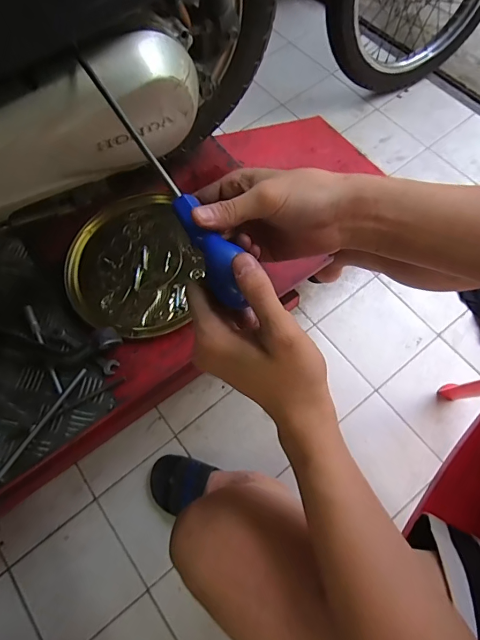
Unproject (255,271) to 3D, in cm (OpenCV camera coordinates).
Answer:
(1.0, -3.1, 25.3)

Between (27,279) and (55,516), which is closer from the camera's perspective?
(27,279)

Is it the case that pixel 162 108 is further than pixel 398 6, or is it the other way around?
pixel 398 6

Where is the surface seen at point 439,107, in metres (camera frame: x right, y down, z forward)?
(0.585, -0.624, 1.151)

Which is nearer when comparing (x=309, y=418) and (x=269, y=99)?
(x=309, y=418)

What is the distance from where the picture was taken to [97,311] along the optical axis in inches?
25.03

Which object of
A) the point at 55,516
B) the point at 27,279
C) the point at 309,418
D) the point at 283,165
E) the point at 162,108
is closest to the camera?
the point at 309,418

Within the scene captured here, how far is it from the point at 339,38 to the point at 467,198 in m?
0.955

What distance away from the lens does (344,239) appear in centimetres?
30.7

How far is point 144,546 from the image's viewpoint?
31.80 inches

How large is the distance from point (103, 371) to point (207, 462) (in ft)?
1.186

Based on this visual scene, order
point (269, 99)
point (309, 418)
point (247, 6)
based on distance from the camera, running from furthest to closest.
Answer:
point (269, 99)
point (247, 6)
point (309, 418)

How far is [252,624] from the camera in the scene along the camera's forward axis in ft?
0.970

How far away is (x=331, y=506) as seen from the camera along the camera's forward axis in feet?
0.841

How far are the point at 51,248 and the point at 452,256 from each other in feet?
2.032

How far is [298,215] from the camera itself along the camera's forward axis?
287 mm

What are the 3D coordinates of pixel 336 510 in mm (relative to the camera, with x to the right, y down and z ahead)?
(61, 121, 256)

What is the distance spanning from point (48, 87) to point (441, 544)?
21.49 inches

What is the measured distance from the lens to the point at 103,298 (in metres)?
0.644

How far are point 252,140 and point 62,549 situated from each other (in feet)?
3.311

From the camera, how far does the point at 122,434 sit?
875 mm

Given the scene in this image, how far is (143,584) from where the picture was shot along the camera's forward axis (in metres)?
0.785

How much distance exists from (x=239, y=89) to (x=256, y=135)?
0.415 m
